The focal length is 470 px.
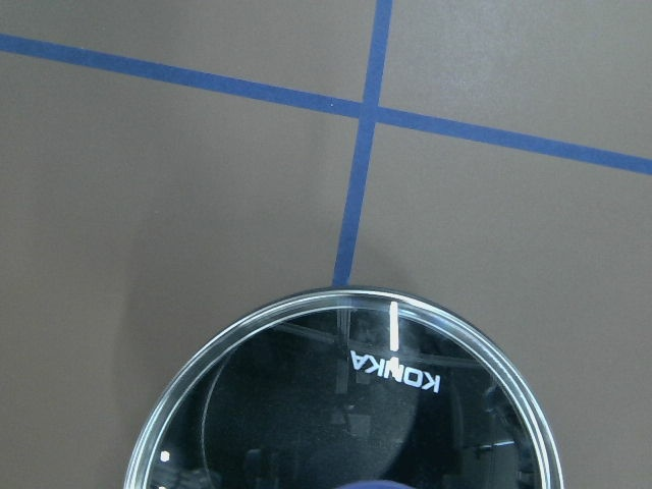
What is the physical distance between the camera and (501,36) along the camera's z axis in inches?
11.68

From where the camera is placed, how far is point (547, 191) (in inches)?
11.58

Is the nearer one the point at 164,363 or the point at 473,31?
the point at 164,363

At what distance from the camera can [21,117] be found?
0.889 feet

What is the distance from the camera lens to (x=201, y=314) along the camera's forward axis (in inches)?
10.76

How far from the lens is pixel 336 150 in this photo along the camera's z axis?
285 mm

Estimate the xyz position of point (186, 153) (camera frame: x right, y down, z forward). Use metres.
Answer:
(-0.081, -0.055, 0.277)

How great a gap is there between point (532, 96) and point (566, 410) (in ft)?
0.64

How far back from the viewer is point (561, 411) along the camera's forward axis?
28.8cm

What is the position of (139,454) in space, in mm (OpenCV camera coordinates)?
(-84, 94, 213)

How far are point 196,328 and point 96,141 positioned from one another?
0.12m

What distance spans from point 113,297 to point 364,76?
197mm

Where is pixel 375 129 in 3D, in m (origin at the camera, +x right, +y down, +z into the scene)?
(0.030, -0.071, 0.287)

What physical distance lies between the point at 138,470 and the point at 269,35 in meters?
0.24

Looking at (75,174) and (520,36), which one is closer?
(75,174)

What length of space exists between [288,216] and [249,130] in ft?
0.18

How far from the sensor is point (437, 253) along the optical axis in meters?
0.29

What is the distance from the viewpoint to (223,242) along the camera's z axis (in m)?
0.28

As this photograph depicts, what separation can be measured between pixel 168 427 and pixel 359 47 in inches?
9.40

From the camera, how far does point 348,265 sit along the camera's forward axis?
0.925 feet

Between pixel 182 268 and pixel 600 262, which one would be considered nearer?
pixel 182 268
